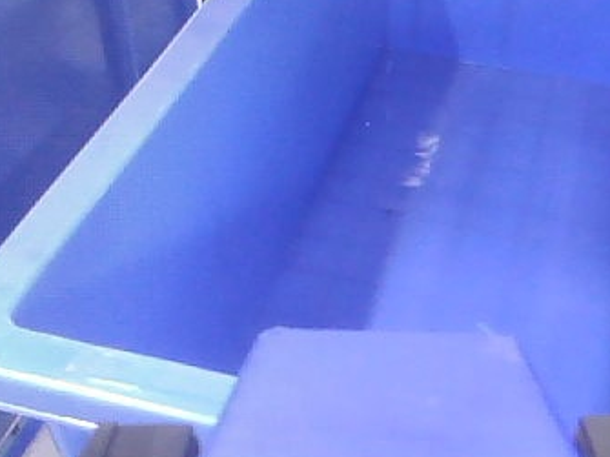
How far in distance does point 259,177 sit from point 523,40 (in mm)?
276

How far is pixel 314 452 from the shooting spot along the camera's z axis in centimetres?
8.8

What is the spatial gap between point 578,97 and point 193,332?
0.35 metres

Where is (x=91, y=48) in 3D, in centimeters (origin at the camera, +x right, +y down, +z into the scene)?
(-12.5, -10.7, 55.1)

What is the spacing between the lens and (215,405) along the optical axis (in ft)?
0.77

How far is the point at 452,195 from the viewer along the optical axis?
1.791 feet

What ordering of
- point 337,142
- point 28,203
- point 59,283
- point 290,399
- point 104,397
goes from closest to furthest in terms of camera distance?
point 290,399 < point 104,397 < point 59,283 < point 28,203 < point 337,142

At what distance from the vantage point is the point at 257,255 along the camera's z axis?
46.0cm

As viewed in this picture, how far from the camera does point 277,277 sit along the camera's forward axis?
496 mm

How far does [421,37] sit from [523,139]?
11.6 centimetres

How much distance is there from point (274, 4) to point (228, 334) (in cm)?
15.7

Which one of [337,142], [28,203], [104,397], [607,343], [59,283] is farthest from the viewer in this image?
[337,142]

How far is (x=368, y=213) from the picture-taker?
53.5 centimetres

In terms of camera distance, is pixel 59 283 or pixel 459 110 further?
pixel 459 110

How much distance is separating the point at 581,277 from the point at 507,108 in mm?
162

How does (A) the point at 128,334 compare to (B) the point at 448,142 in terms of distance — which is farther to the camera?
(B) the point at 448,142

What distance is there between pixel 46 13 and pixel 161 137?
202 millimetres

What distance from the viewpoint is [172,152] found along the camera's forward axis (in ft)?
1.13

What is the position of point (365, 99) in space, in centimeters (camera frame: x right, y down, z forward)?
(4.2, -8.9, 61.7)

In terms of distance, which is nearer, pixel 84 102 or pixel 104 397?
pixel 104 397

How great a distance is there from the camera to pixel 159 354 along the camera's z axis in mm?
369

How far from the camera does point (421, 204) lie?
1.769 ft

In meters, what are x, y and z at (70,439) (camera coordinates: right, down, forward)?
(-0.066, 0.060, 0.264)
